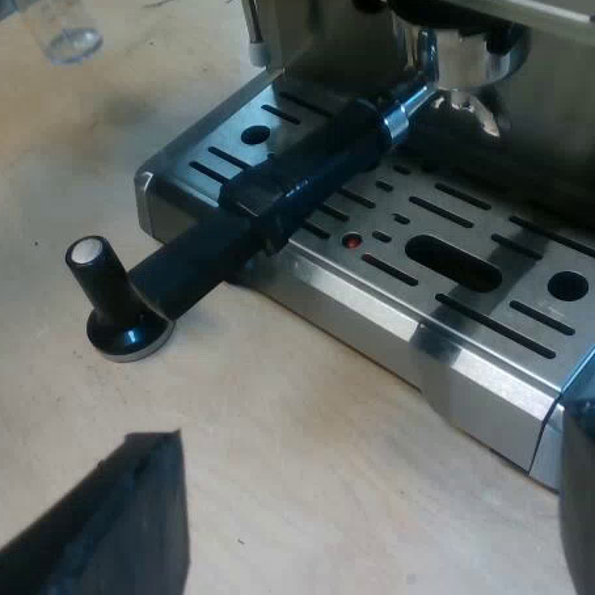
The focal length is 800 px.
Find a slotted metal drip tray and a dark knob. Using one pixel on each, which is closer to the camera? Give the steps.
Slotted metal drip tray: pixel (433, 266), depth ≈ 41.9 cm
Dark knob: pixel (125, 329), depth ≈ 46.4 cm
Compare the depths: 41.9 < 46.4
Answer: slotted metal drip tray
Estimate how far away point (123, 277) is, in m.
0.450
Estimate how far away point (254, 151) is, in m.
0.485
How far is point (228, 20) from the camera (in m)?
0.691
